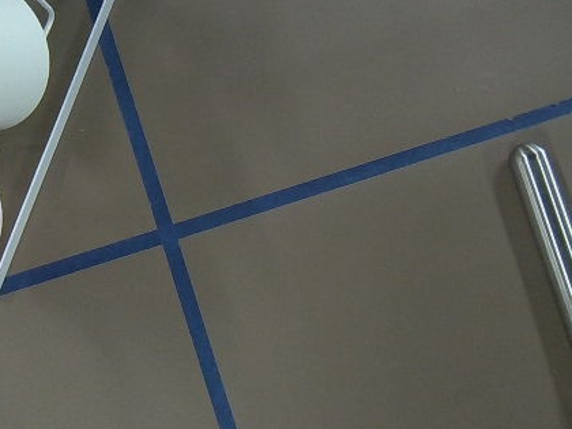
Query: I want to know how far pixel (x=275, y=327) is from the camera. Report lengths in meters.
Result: 0.400m.
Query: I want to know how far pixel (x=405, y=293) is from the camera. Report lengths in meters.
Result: 0.407m.
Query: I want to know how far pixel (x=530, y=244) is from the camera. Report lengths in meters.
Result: 0.415m.
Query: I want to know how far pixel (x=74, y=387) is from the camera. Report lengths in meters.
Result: 0.389m.
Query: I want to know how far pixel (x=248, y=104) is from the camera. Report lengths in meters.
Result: 0.407m.
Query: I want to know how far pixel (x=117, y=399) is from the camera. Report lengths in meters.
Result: 0.391m.
